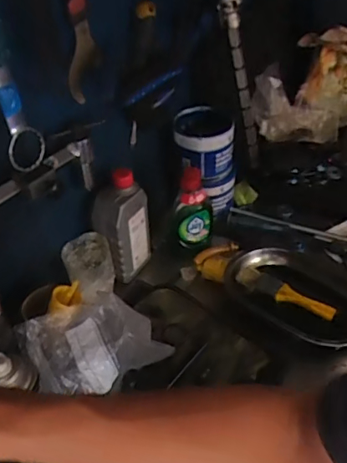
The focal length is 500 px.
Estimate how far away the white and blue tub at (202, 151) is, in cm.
88.5
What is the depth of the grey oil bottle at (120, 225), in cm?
78.1
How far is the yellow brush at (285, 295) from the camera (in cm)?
74.2
